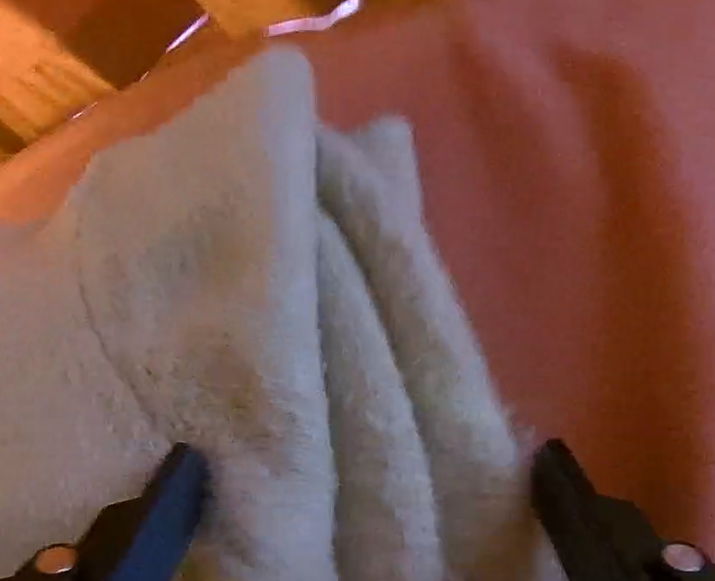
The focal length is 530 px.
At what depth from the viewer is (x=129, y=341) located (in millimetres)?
130

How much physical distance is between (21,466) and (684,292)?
7.44 inches

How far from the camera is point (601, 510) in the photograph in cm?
8.0

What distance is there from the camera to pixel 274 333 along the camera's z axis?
0.114 meters

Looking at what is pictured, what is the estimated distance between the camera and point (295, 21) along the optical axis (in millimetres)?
271

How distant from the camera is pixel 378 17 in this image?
232 mm

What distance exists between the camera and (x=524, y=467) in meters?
0.108

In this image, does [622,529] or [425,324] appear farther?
[425,324]

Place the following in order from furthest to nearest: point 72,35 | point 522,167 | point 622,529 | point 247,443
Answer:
1. point 72,35
2. point 522,167
3. point 247,443
4. point 622,529

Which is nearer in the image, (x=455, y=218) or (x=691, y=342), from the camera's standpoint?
(x=691, y=342)

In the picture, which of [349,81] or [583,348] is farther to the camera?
[349,81]

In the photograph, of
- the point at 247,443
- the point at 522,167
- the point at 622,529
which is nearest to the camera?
the point at 622,529

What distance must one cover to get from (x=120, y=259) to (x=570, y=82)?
159 mm

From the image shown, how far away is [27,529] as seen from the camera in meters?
0.114

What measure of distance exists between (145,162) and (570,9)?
6.83 inches

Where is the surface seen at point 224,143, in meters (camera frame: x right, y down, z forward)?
(-0.038, -0.042, 0.144)

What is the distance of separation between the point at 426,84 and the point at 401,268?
0.098 metres

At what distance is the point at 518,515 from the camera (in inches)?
4.07

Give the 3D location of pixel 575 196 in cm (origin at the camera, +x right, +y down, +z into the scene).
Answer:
(6.5, -2.9, 14.8)

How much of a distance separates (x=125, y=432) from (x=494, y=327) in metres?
0.101

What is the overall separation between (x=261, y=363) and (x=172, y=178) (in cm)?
6.9

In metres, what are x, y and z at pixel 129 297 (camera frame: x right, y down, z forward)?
(-0.062, 0.002, 0.135)

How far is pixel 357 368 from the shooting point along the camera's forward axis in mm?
120
